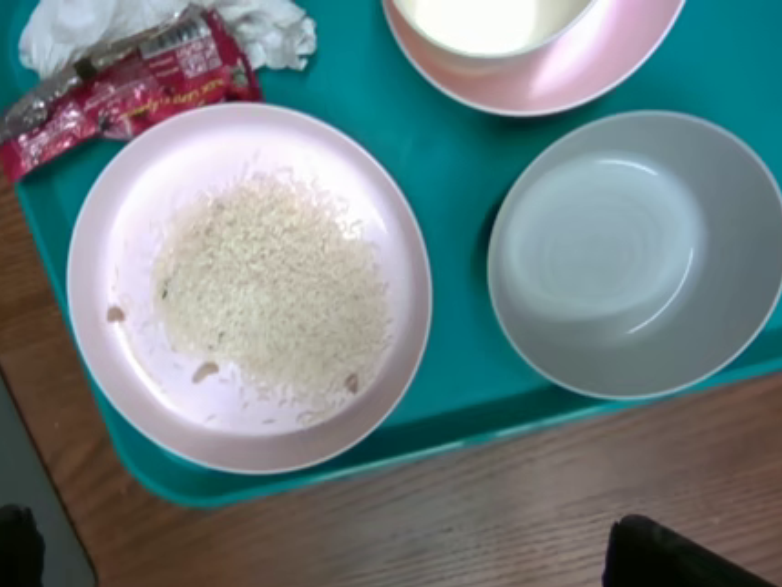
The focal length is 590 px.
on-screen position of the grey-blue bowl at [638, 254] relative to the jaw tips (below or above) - above
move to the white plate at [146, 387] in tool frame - 9.9 cm left, 10.0 cm down, 20.9 cm forward
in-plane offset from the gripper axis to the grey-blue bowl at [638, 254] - 15.1 cm right, 2.0 cm down
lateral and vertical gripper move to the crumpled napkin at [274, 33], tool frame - 2.4 cm left, 7.5 cm up
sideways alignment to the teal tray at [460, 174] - 6.6 cm right
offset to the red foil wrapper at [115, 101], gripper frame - 10.0 cm left, 4.7 cm up, 22.7 cm forward
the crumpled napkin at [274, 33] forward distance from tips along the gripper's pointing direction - 23.5 cm
